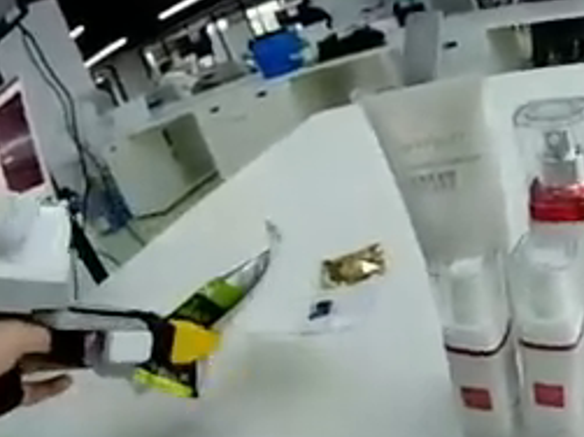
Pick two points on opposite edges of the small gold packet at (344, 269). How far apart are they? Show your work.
True size ≈ 6.5 cm
Opposite edges: (323, 277), (384, 257)
Size in pixels = sqrt((384 - 323)^2 + (277 - 257)^2) = 64 px
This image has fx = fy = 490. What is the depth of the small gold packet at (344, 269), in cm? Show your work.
Depth = focal length * true size / size in pixels = 490 * 6.5 / 64 = 49.8 cm
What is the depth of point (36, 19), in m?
3.884
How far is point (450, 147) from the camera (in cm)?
21.6
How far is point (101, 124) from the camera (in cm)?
369.9
